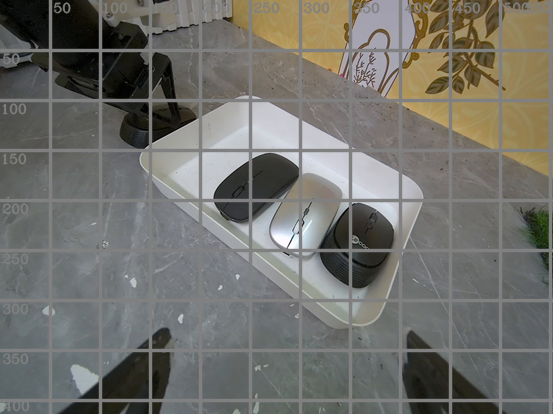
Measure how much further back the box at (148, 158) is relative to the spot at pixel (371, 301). 4.6 centimetres
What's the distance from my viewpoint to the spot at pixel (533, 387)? 19.9 centimetres
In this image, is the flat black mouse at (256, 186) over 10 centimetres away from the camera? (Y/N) Y
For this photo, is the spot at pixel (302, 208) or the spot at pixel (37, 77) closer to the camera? The spot at pixel (302, 208)
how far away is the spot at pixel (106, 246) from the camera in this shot 22.1 centimetres
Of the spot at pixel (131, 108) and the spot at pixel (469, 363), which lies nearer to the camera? The spot at pixel (469, 363)
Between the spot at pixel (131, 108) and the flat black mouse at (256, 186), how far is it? 15.1 centimetres
